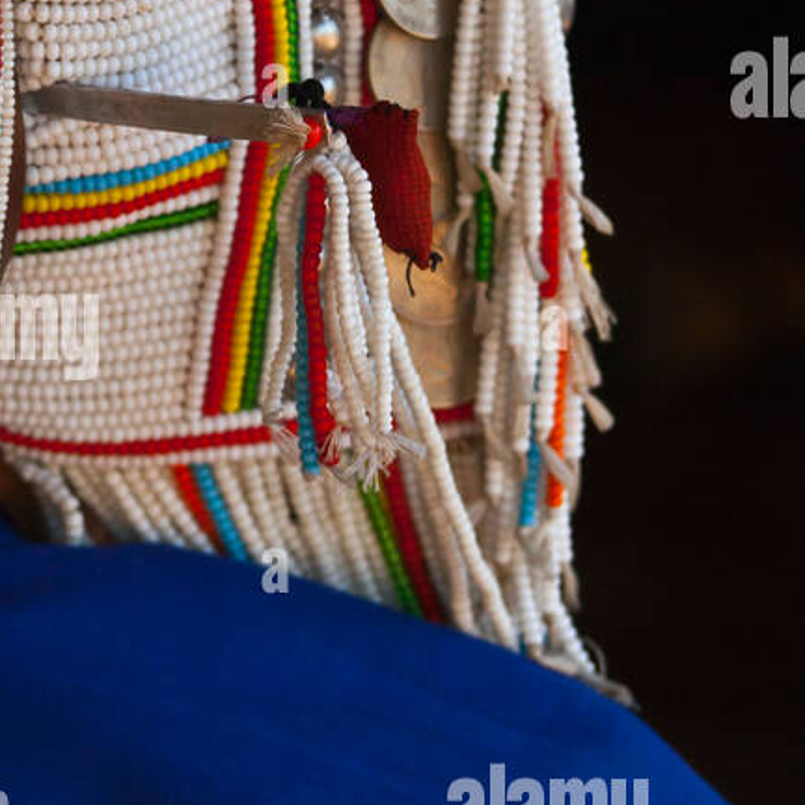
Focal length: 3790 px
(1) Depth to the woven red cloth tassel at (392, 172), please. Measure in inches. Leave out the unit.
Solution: 25.8
